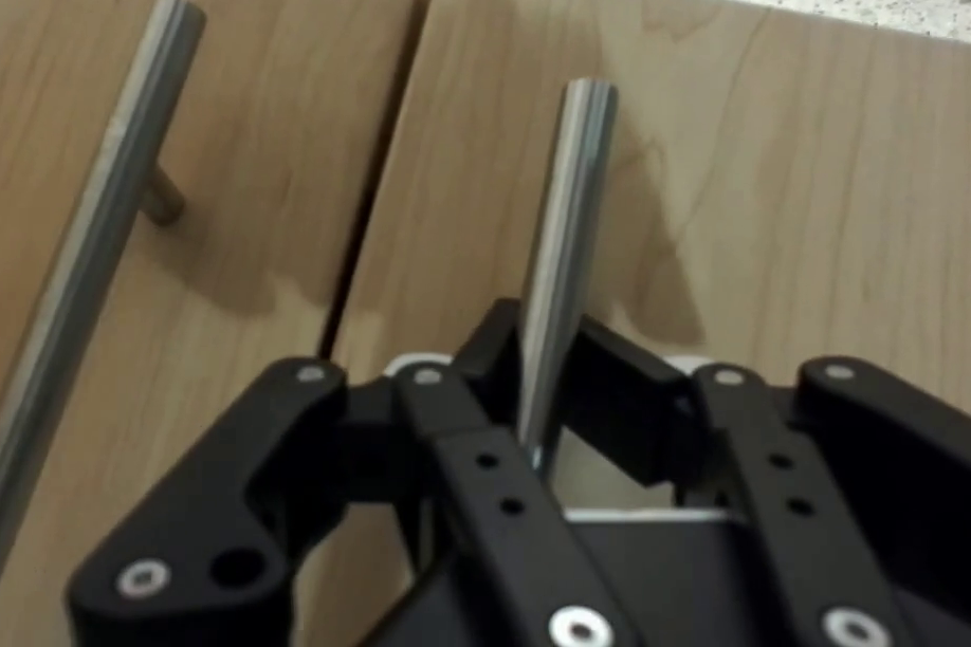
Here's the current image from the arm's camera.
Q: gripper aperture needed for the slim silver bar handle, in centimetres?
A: 1.1
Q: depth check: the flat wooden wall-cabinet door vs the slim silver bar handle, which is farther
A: flat wooden wall-cabinet door
